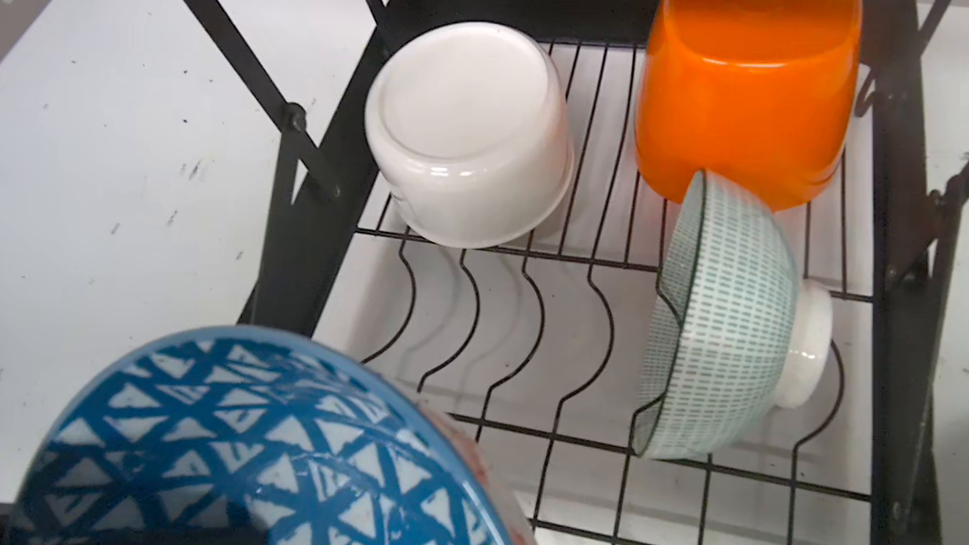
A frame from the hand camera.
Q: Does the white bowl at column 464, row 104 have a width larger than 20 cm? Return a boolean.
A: false
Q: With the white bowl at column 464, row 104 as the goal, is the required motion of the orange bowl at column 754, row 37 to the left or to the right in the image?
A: left
